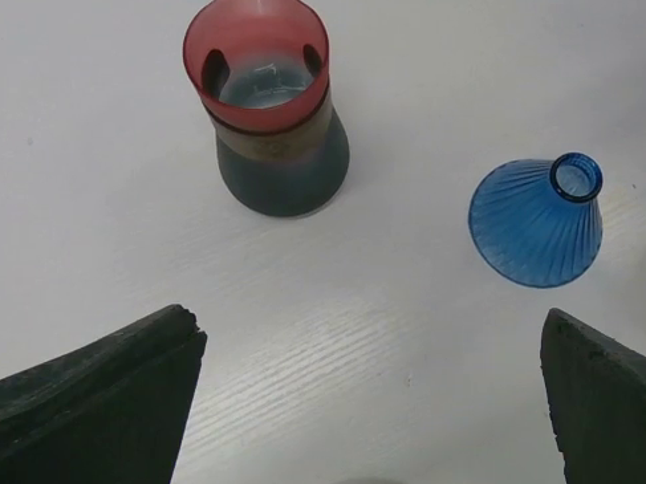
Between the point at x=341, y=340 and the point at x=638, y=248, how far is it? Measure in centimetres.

21.8 centimetres

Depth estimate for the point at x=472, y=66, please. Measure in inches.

16.9 inches

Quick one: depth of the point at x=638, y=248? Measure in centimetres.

38.2 centimetres

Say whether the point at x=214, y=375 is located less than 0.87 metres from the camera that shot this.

yes

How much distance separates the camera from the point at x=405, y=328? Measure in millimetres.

375 millimetres

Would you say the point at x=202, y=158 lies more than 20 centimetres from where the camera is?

yes

